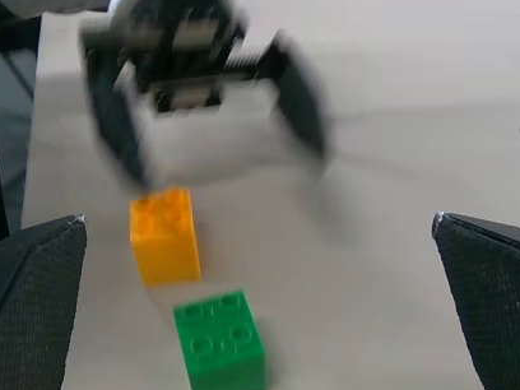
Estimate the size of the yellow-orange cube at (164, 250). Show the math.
Physical span ~ 4.6 cm
Endpoints: (156, 193), (169, 283)
Span in pixels = sqrt((169 - 156)**2 + (283 - 193)**2) = 91 px
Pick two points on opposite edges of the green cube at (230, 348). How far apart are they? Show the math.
Physical span ~ 2.9 cm
Endpoints: (185, 360), (261, 341)
Span in pixels = sqrt((261 - 185)**2 + (360 - 341)**2) = 78 px
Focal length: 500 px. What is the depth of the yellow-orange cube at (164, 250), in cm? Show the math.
Distance from the camera = focal length * physical span / span in pixels = 500 * 4.6 / 91 = 25.3 cm
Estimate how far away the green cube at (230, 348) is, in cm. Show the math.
Distance from the camera = focal length * physical span / span in pixels = 500 * 2.9 / 78 = 18.6 cm
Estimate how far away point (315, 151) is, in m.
0.266
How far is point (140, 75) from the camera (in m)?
0.261
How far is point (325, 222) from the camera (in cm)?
27.7
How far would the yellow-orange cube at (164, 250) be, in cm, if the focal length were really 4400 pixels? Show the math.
Distance from the camera = focal length * physical span / span in pixels = 4400 * 4.6 / 91 = 222.4 cm
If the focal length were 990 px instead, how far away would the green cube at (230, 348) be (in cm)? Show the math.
Distance from the camera = focal length * physical span / span in pixels = 990 * 2.9 / 78 = 36.8 cm
